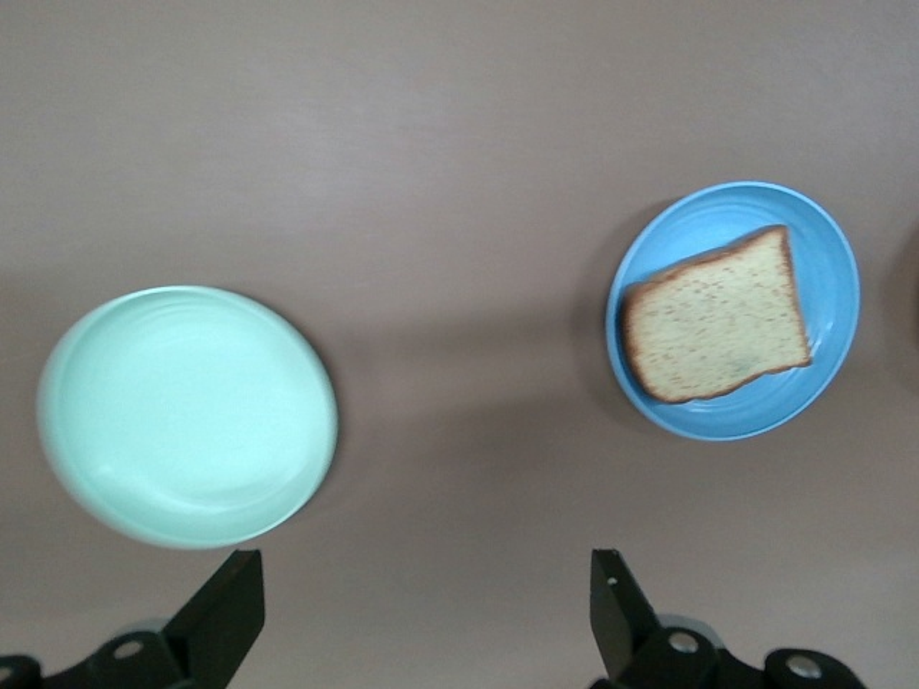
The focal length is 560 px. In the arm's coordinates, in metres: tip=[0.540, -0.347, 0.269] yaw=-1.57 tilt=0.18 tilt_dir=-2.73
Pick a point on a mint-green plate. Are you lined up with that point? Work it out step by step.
Mint-green plate: at (190, 416)
Spot straight below the gripper: (424, 345)
Error right in the picture ≈ -0.178 m
Error up in the picture ≈ -0.046 m
Picture right, in the arm's axes = (cos(yaw), sin(yaw)) = (cos(-1.57), sin(-1.57)) = (0.001, -1.000)
Picture up, in the arm's axes = (-sin(yaw), cos(yaw)) = (1.000, 0.001)
Move = error right × picture right + error up × picture up = -0.178 × (0.001, -1.000) + (-0.046) × (1.000, 0.001) = (-0.046, 0.178) m
New position = tip + move = (0.540, -0.347) + (-0.046, 0.178) = (0.494, -0.169) m
Distance to move = √((-0.046)² + 0.178²) = 0.184 m
Lined up (within 0.02 m)? 0.184 ≥ 0.02, so no
